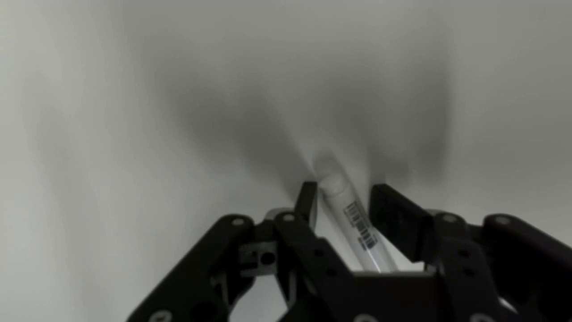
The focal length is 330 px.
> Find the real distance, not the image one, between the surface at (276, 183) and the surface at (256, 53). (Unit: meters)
0.063 metres
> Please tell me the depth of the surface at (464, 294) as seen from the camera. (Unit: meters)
0.077 metres
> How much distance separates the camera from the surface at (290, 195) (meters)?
0.168 metres
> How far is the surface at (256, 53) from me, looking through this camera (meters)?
0.148 metres
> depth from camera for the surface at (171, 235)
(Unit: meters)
0.178 metres
